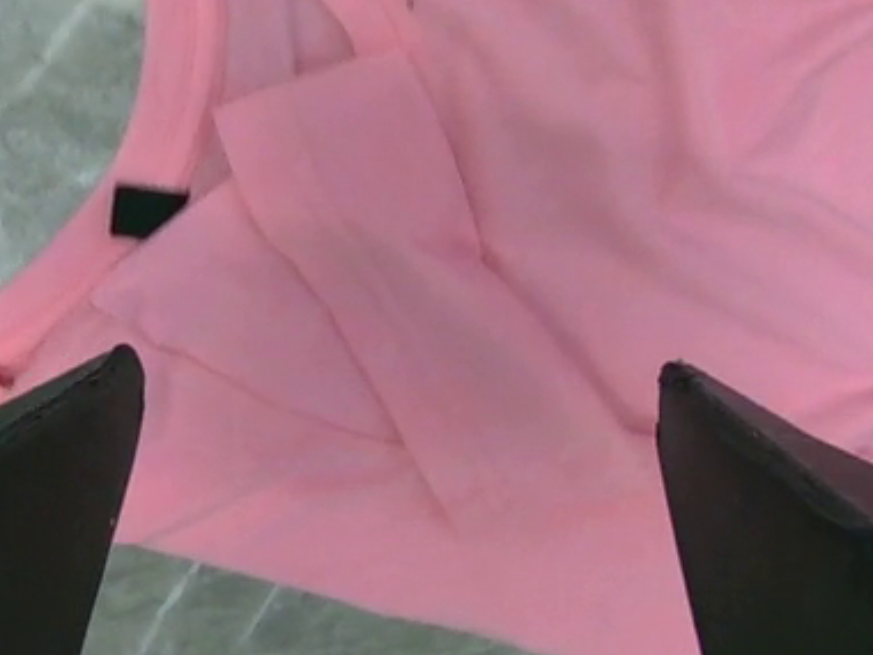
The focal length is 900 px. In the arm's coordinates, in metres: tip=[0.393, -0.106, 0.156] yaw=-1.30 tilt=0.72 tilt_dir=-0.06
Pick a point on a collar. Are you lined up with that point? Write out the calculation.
Collar: pixel (189, 60)
Where the gripper would land if it went straight down: (292, 236)
Gap right in the picture ~ -0.030 m
Gap up in the picture ~ 0.053 m
Picture right, in the arm's axes = (cos(yaw), sin(yaw)) = (cos(-1.30), sin(-1.30)) = (0.267, -0.964)
Picture up, in the arm's axes = (-sin(yaw), cos(yaw)) = (0.964, 0.267)
Move = gap right * picture right + gap up * picture up = -0.030 * (0.267, -0.964) + 0.053 * (0.964, 0.267) = (0.043, 0.043) m
New position = tip + move = (0.393, -0.106) + (0.043, 0.043) = (0.436, -0.063) m
Distance to move = sqrt(0.043**2 + 0.043**2) = 0.061 m
Lined up (within 0.02 m)? 0.061 >= 0.02, so no
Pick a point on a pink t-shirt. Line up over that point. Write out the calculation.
Pink t-shirt: pixel (667, 129)
Where the gripper would land if it went straight down: (292, 236)
Gap right in the picture ~ 0.127 m
Gap up in the picture ~ 0.033 m
Picture right, in the arm's axes = (cos(yaw), sin(yaw)) = (cos(-1.30), sin(-1.30)) = (0.267, -0.964)
Picture up, in the arm's axes = (-sin(yaw), cos(yaw)) = (0.964, 0.267)
Move = gap right * picture right + gap up * picture up = 0.127 * (0.267, -0.964) + 0.033 * (0.964, 0.267) = (0.066, -0.114) m
New position = tip + move = (0.393, -0.106) + (0.066, -0.114) = (0.459, -0.220) m
Distance to move = sqrt(0.066**2 + (-0.114)**2) = 0.132 m
Already lined up (within 0.02 m)? 0.132 >= 0.02, so no
